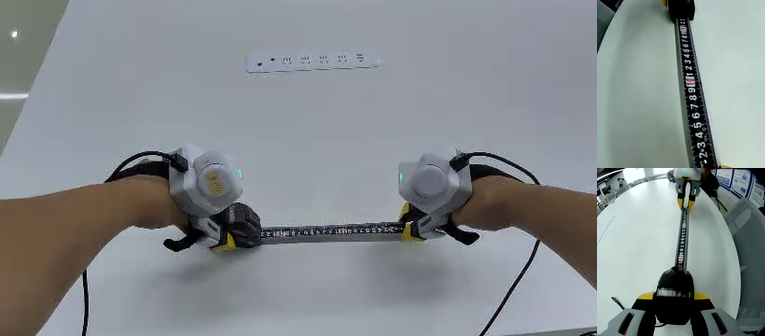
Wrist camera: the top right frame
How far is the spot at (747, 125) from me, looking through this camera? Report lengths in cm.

About 12.6 centimeters.

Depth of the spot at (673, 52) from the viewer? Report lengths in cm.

About 19.0 centimeters.

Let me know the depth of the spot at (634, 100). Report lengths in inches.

About 6.5 inches.

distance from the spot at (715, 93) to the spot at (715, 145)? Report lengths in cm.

About 5.9 centimeters.

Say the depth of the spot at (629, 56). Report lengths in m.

About 0.205 meters.

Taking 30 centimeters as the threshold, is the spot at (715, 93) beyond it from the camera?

No.

